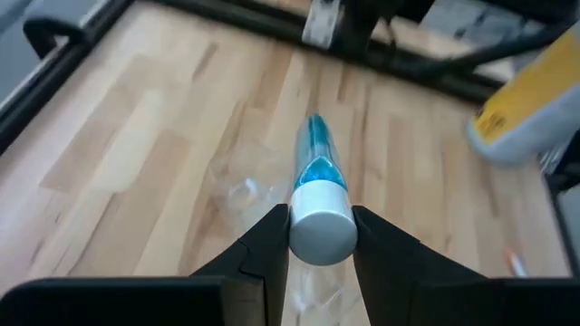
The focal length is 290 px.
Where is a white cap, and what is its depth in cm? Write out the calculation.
Position in the image: (323, 223)
Edges: (323, 180), (323, 264)
Span in pixels = 264 − 180 = 84 px
Physical span ≈ 2.8 cm
Distance from the camera = focal length × physical span / span in pixels = 290 × 2.8 / 84 = 9.7 cm
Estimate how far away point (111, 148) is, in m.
0.35
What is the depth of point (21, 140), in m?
0.33
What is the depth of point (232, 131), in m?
0.40
